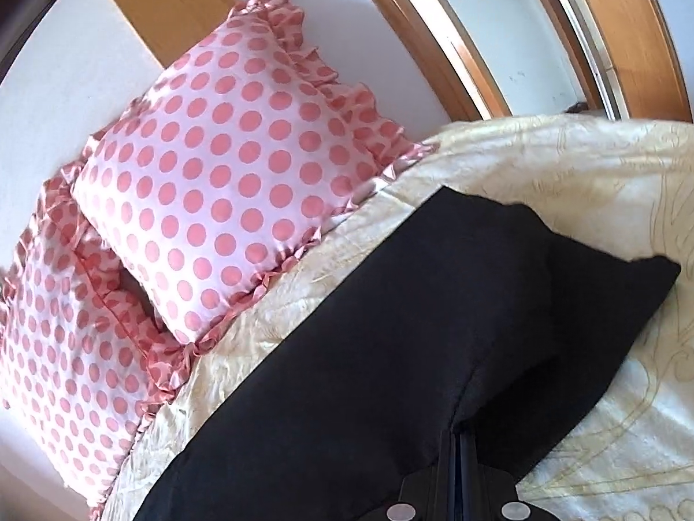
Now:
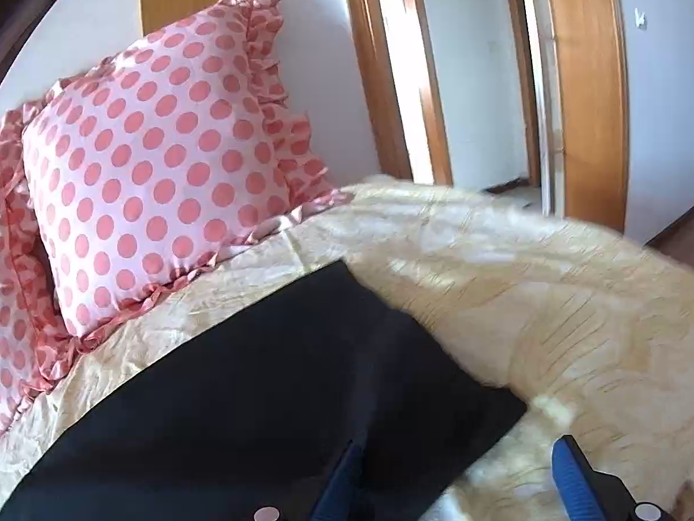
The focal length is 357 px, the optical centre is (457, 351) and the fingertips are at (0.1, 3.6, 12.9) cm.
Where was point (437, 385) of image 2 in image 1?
[591, 271]
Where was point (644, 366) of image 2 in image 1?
out of view
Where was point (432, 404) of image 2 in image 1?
[595, 284]
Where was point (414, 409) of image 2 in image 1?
[580, 291]
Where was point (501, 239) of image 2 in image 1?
[601, 148]
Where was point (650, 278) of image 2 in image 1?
out of view
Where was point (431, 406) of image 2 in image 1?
[595, 285]
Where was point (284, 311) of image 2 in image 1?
[411, 244]
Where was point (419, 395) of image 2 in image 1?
[581, 279]
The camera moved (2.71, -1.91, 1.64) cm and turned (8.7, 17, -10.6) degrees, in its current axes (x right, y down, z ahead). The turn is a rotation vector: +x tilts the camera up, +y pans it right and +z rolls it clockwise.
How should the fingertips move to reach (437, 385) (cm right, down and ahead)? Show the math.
In image 1: (591, 271)
Lens distortion: too large to triangulate
Estimated depth ≈ 14.5 cm
Right of the camera = (x − centre x) × depth / focal length = (437 − 457) × 14.5 / 357 = -0.8 cm
Down from the camera = (y − centre y) × depth / focal length = (385 − 351) × 14.5 / 357 = 1.4 cm
From the fingertips = (right, down, depth) − fingertips = (-0.8, 1.4, 14.5) − (0.1, 3.6, 12.9) = (-0.9, -2.2, 1.6) cm
Between the fingers? no
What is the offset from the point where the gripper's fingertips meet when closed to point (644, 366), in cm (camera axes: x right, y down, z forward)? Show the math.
In image 1: out of view, so can't triangulate
Estimated depth ≈ 14.5 cm
Right of the camera ≈ 8.4 cm
Down from the camera ≈ 0.7 cm
From the fingertips = (right, down, depth) − fingertips = (8.4, 0.7, 14.5) − (0.1, 3.6, 12.9) = (8.3, -2.9, 1.6) cm
Between the fingers? no
